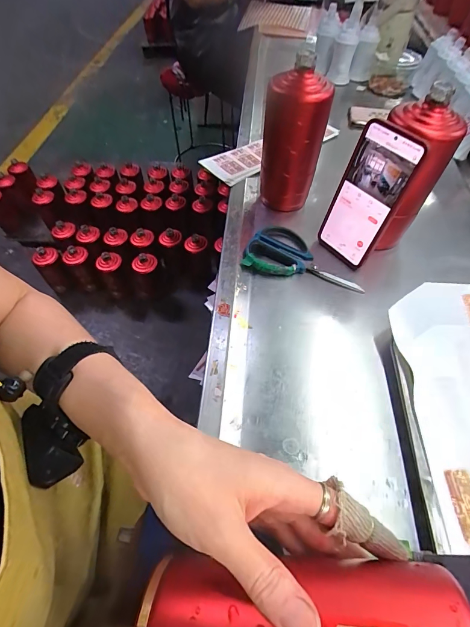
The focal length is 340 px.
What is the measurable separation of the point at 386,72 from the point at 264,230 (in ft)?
2.344

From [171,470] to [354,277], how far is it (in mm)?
369

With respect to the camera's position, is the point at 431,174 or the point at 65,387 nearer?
the point at 65,387

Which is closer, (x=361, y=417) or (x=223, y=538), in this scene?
(x=223, y=538)

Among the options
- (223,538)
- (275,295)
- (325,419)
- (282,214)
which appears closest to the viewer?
(223,538)

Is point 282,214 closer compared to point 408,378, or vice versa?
point 408,378

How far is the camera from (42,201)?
50.14 inches

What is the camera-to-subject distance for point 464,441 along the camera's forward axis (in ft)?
1.094

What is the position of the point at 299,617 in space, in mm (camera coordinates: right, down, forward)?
(30, 140, 156)

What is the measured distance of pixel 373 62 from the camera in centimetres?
85.1

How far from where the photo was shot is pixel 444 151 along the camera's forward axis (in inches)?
15.00

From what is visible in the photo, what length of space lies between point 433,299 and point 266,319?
0.649 feet

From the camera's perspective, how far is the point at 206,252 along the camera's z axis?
111.8 centimetres

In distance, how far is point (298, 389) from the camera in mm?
366

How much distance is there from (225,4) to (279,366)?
47.17 inches

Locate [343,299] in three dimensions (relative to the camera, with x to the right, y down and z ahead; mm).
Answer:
(137, -18, 429)

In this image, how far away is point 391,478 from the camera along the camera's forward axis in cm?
31.6

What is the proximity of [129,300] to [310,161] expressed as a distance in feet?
2.657

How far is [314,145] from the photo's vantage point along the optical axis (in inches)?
17.60

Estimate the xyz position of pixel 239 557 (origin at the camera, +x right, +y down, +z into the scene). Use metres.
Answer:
(0.002, 0.117, 0.162)

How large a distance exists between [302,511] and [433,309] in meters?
0.302

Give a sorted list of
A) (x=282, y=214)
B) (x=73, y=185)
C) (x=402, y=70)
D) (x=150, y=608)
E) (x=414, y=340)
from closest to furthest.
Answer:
(x=150, y=608) < (x=414, y=340) < (x=282, y=214) < (x=402, y=70) < (x=73, y=185)

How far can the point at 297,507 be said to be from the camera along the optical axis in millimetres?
193
